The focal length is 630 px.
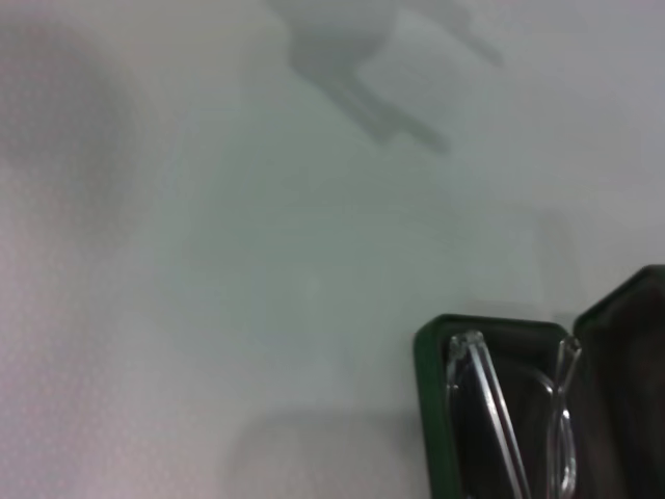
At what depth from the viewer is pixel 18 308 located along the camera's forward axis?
19.6cm

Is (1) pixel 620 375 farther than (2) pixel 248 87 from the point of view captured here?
No

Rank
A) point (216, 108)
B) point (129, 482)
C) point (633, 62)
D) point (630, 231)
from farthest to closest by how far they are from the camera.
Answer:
point (633, 62)
point (630, 231)
point (216, 108)
point (129, 482)

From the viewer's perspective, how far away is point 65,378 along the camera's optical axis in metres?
0.19

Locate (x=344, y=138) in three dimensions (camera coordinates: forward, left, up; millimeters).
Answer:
(274, -2, 50)

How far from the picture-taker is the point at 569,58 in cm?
36.2

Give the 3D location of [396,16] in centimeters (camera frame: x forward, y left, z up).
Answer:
(32.1, -2.9, 12.0)

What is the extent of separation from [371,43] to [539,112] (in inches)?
3.78

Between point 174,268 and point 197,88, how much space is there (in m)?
0.08

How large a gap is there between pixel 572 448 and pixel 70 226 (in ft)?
0.62

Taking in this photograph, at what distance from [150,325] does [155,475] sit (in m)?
0.05

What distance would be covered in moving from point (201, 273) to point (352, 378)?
66 millimetres

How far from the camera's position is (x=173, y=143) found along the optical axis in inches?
9.50

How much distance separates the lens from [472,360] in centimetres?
22.2

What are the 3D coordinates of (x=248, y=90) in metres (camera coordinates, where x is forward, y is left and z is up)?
(0.266, 0.038, 0.068)

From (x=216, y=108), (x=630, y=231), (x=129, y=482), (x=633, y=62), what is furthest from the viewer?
(x=633, y=62)

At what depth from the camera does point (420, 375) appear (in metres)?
0.23

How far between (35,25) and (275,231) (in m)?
0.12

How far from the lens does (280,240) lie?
24.0cm

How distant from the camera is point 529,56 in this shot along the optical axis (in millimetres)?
348

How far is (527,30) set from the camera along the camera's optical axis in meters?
0.36

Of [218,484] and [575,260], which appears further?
[575,260]
